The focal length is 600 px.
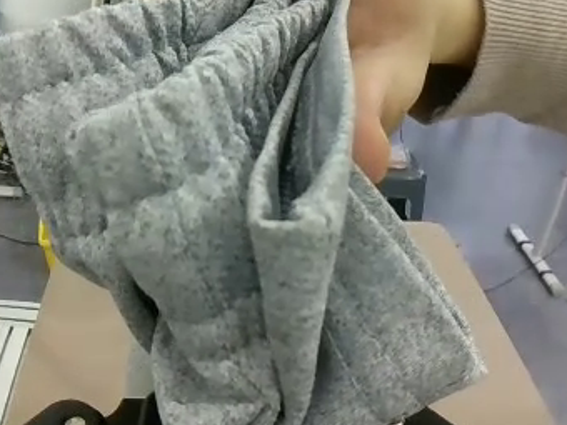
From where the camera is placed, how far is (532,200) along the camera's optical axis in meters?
3.012

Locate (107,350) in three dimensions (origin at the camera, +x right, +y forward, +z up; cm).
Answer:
(-19.5, 65.2, -15.8)

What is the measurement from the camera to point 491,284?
7.674 ft

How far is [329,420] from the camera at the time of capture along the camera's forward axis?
0.097 metres

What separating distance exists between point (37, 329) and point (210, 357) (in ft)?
2.100

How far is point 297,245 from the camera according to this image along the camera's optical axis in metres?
0.086

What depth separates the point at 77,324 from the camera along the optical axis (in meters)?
0.680

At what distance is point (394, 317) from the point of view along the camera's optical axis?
0.322 feet

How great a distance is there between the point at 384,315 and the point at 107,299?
26.61 inches

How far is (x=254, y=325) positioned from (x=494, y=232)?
9.126 feet

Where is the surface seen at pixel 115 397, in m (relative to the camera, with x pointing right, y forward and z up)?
(-0.171, 0.596, -0.195)

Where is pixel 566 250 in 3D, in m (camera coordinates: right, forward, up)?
(1.310, 2.611, -0.194)

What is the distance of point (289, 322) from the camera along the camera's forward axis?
89 mm

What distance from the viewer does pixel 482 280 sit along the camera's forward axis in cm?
235.9

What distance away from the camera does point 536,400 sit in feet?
2.161
